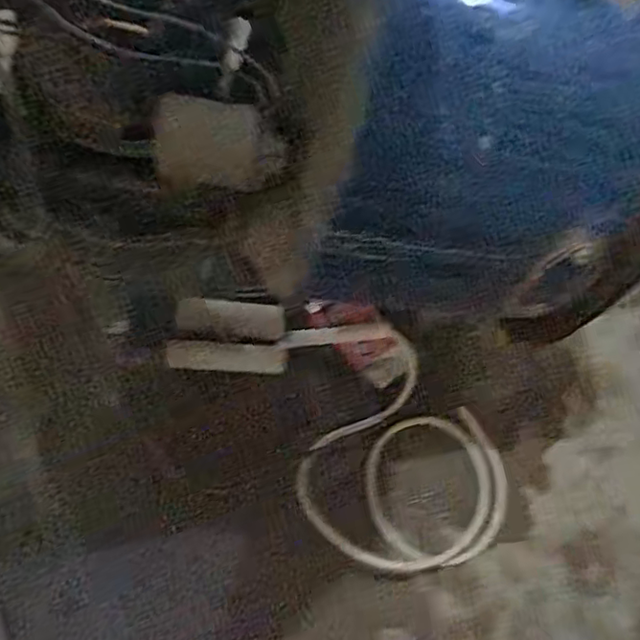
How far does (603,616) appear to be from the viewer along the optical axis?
0.644 meters

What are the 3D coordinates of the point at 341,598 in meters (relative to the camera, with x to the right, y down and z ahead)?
(0.024, 0.305, 0.641)

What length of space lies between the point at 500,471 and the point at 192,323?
40.9 cm

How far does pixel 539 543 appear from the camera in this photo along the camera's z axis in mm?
679

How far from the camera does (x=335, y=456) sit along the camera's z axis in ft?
2.280

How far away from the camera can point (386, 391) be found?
72.7cm

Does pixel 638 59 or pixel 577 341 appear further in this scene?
pixel 577 341

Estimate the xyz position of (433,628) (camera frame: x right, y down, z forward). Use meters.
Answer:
(0.127, 0.344, 0.647)

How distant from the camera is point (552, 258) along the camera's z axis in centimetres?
45.7

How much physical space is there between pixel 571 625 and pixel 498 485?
0.553ft

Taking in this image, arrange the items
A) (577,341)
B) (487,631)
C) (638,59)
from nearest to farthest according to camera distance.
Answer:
(638,59), (487,631), (577,341)

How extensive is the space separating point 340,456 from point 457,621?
22.5 centimetres

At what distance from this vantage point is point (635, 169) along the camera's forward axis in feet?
1.403

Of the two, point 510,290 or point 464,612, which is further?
point 464,612

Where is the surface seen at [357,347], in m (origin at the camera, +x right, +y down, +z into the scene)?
(0.049, 0.035, 0.749)

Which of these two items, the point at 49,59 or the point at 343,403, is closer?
the point at 49,59

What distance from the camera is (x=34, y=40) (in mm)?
436

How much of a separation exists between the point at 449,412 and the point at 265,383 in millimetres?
228

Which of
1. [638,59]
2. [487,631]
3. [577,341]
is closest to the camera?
[638,59]

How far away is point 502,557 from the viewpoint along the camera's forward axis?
2.205 feet

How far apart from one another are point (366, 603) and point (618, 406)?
0.399 metres

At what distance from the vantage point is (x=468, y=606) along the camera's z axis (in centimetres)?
65.4

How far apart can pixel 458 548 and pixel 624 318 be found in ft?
1.240
